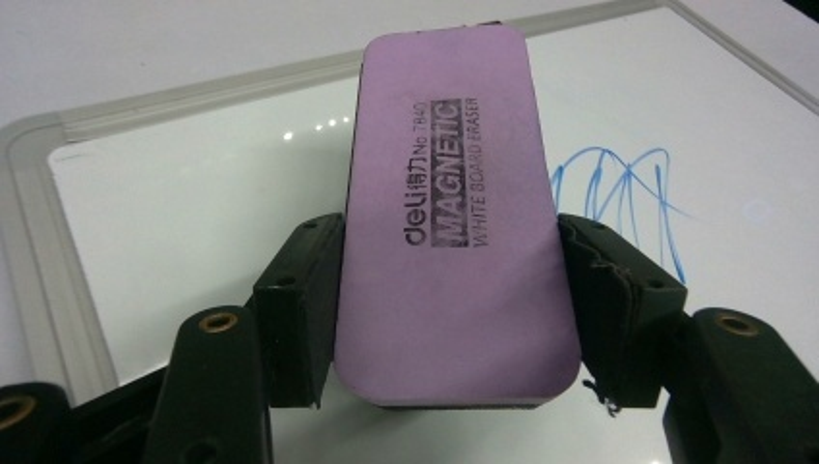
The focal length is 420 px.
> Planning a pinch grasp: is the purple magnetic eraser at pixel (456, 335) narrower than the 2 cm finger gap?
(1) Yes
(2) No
(2) No
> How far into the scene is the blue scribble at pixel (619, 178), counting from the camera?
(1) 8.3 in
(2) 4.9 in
(1) 8.3 in
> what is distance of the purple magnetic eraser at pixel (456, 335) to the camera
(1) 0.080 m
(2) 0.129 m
(1) 0.080 m
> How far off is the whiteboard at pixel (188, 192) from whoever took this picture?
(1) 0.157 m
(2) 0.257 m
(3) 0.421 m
(1) 0.157 m
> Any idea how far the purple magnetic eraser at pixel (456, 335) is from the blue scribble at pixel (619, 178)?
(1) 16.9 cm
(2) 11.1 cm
(1) 16.9 cm
